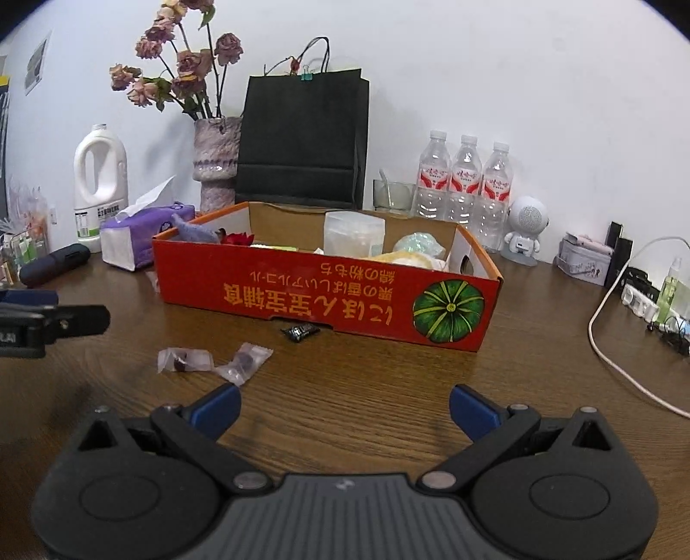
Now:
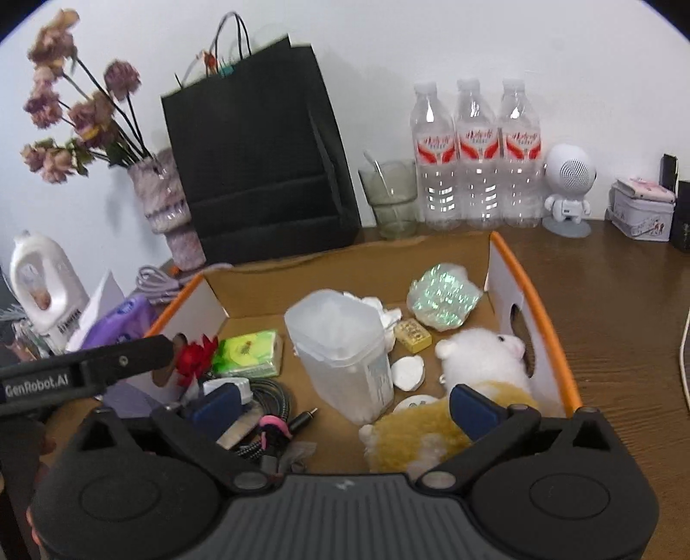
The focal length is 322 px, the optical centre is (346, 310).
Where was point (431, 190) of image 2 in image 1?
[422, 206]
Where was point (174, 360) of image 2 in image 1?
[217, 242]
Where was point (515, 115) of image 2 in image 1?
[497, 168]
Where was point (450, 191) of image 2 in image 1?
[436, 210]
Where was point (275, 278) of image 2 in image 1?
[302, 219]
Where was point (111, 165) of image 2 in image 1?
[183, 112]
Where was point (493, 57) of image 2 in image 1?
[492, 126]
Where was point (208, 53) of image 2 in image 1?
[295, 59]
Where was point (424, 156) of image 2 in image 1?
[423, 180]
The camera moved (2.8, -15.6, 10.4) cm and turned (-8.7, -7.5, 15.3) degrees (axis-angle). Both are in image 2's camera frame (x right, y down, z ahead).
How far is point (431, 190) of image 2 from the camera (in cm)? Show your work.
In image 1: (422, 206)
Lens distortion: too large to triangulate
Depth ≈ 43.5 cm
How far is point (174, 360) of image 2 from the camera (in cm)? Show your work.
In image 1: (217, 242)
Lens distortion: too large to triangulate
Depth ≈ 29.4 cm
